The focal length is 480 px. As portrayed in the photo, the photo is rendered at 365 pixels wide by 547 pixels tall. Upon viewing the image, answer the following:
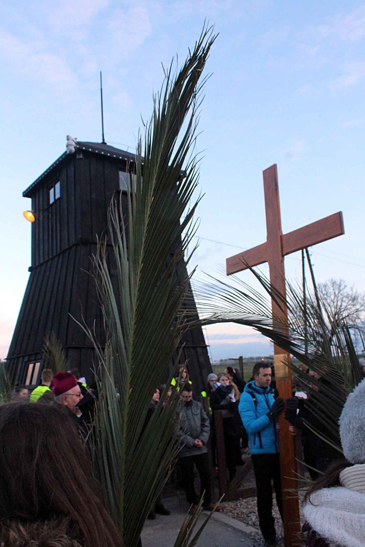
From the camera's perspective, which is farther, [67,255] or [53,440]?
[67,255]

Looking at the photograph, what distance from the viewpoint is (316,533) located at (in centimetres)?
136

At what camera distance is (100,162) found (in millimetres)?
13594

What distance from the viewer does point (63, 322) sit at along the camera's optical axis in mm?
12234

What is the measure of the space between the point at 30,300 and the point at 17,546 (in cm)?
1442

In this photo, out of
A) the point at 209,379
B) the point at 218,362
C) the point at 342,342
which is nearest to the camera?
the point at 342,342

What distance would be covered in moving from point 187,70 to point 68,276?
11367 millimetres

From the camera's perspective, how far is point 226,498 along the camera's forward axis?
21.9ft

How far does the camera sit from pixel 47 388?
522cm

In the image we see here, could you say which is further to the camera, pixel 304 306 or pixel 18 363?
pixel 18 363

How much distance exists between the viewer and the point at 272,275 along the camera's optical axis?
170 inches

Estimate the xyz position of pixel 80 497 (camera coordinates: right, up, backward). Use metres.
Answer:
(-0.26, -0.56, -1.21)

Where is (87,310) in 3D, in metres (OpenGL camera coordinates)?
(-2.40, -0.95, -12.22)

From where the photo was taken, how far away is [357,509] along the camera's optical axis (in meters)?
1.22

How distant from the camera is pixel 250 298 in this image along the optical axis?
10.6ft

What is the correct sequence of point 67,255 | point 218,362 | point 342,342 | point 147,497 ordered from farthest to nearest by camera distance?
point 218,362
point 67,255
point 342,342
point 147,497

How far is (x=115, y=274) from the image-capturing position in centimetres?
1207

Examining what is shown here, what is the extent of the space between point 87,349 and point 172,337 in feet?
33.7

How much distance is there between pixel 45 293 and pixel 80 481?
519 inches

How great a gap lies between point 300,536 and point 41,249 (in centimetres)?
1327

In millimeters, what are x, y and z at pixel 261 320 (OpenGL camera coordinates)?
(522, -314, -3203)

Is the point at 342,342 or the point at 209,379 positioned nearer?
the point at 342,342

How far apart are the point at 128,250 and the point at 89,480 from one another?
103cm
